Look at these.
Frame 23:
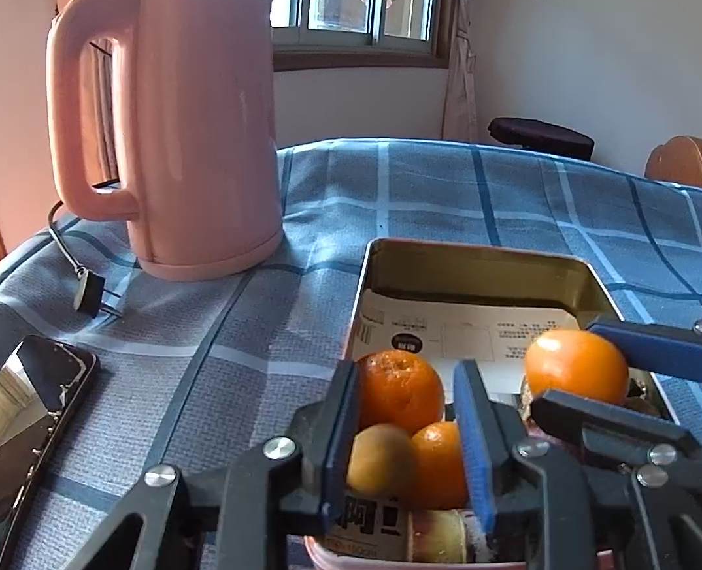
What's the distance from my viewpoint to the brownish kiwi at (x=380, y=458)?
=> 4.7 in
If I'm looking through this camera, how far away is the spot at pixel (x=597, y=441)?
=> 3.6 in
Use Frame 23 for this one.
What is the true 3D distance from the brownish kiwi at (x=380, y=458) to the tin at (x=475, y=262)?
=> 6.6 in
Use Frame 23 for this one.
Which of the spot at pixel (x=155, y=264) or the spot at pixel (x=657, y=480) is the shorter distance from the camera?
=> the spot at pixel (x=657, y=480)
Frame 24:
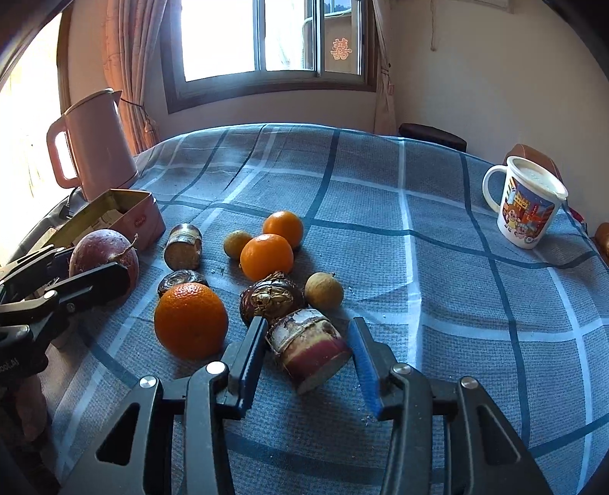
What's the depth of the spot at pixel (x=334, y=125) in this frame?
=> 68.3 in
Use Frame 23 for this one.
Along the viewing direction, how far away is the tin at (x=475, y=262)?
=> 10.0 in
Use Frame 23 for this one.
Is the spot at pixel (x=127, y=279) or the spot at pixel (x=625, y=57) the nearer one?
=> the spot at pixel (x=127, y=279)
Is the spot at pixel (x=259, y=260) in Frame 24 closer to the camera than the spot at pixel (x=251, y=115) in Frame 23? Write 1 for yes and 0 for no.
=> 1
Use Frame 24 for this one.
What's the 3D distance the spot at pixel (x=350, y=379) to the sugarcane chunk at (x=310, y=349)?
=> 2.0 in
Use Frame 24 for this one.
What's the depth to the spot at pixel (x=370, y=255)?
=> 8.0 in
